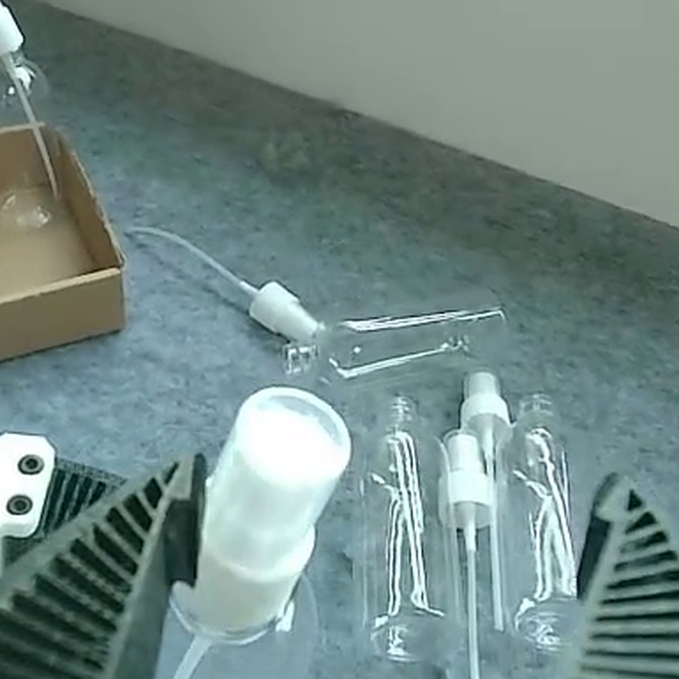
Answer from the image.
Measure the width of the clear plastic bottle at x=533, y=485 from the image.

3.0 cm.

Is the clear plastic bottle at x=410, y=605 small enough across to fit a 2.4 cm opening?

No.

